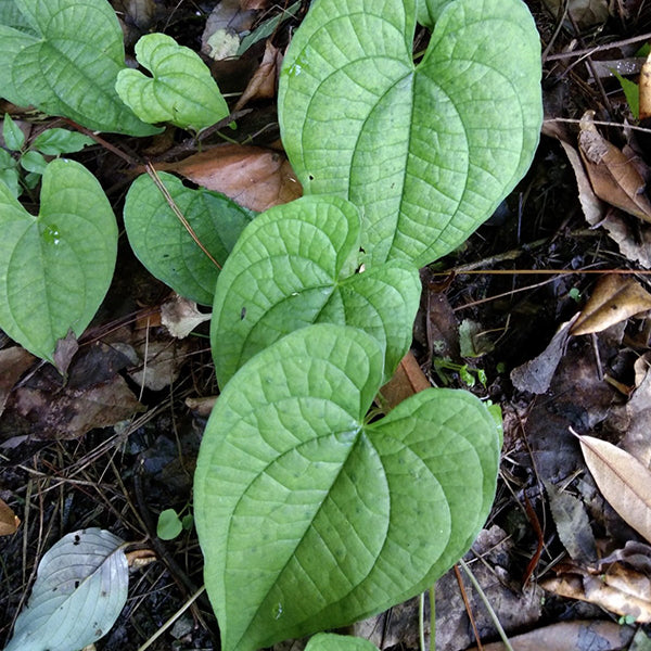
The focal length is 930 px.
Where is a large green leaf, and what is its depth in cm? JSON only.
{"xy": [308, 283], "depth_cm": 35.3}
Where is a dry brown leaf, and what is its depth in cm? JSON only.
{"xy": [242, 175], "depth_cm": 41.1}
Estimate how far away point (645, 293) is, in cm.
41.2
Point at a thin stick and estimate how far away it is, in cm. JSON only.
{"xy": [178, 212], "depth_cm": 39.6}
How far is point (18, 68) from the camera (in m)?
0.404
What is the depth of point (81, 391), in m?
0.413
